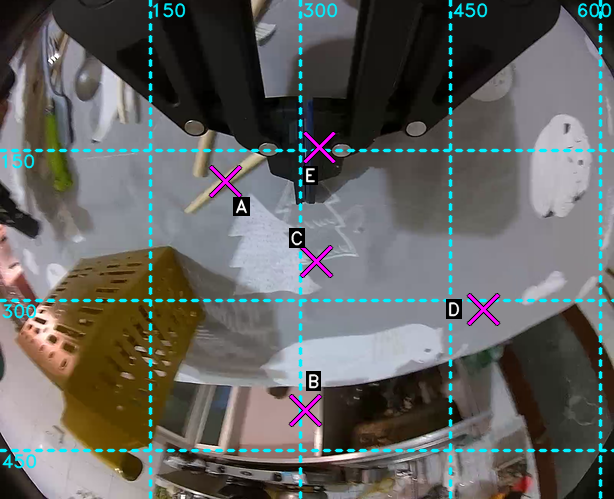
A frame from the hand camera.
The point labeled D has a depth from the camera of 16.8 cm.
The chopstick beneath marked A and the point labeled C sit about 7.5 cm from each other.
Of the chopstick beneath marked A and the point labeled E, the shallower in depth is the point labeled E.
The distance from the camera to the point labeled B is 88.8 cm.
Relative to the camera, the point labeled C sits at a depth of 15.2 cm.
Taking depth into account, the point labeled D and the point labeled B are 97.8 cm apart.
